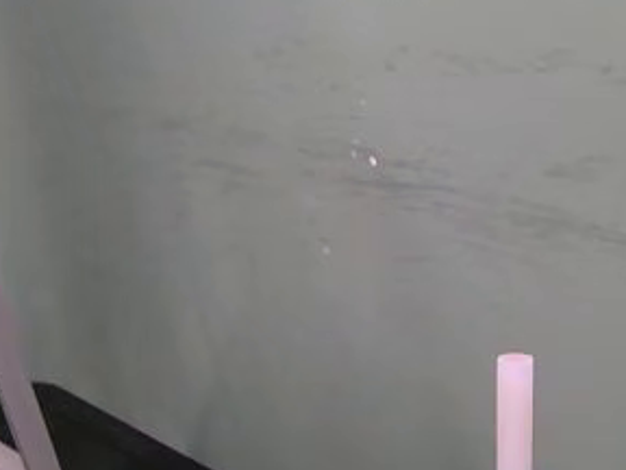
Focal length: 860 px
The spot at (x=418, y=46) lies at roughly 79.2cm from the camera.
Along the camera's viewing axis, the spot at (x=198, y=170) is 110.7cm out.
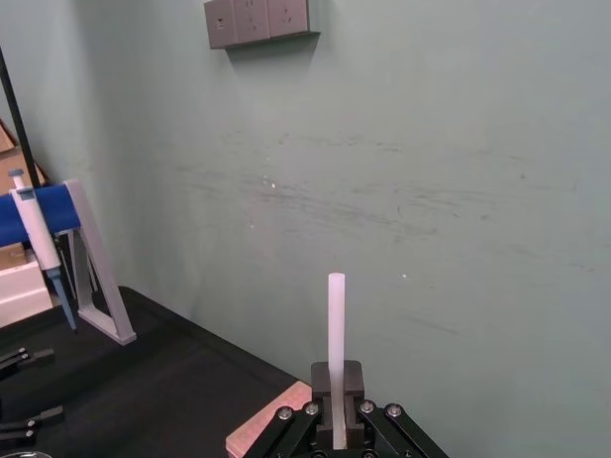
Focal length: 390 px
The spot at (x=169, y=171) lies at roughly 112.1cm from the camera.
Along the camera's viewing axis, the pipette stand near (x=81, y=276) is 72.4cm out.
